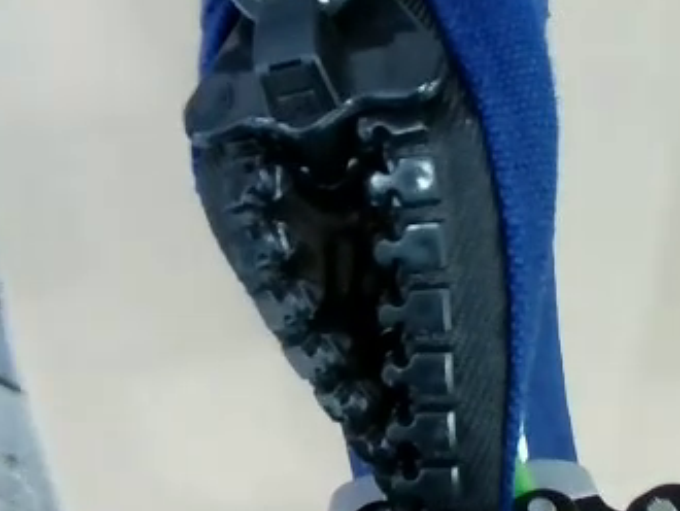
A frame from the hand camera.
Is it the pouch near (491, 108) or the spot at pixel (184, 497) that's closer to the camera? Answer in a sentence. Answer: Between the pouch near (491, 108) and the spot at pixel (184, 497), the one more in the foreground is the pouch near (491, 108).
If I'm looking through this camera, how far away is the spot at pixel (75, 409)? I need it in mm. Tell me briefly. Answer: The spot at pixel (75, 409) sits 431mm from the camera.
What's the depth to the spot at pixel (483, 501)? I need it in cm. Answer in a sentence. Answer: Relative to the camera, the spot at pixel (483, 501) sits at a depth of 9.3cm.
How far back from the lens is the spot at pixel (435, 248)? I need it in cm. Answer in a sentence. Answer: Seen from the camera, the spot at pixel (435, 248) lies at a depth of 8.7cm.
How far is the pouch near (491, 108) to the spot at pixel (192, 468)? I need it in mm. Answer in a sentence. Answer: The real-world distance between the pouch near (491, 108) and the spot at pixel (192, 468) is approximately 400mm.
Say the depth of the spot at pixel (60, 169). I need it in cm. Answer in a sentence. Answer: In camera coordinates, the spot at pixel (60, 169) has a depth of 36.4cm.
